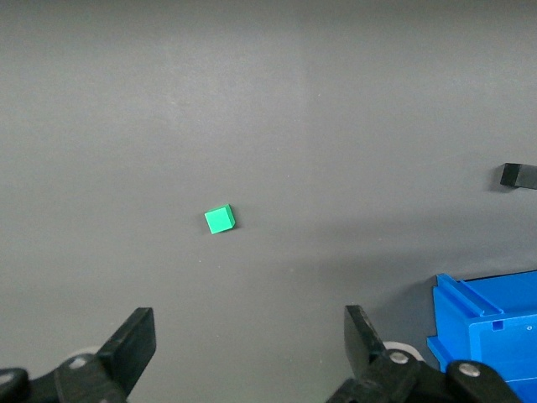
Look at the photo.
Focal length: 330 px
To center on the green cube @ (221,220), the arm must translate left.
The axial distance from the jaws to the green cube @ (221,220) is 357 millimetres.
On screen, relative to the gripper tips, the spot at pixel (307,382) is lower.
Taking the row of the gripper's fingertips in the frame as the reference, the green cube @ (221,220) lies above it.
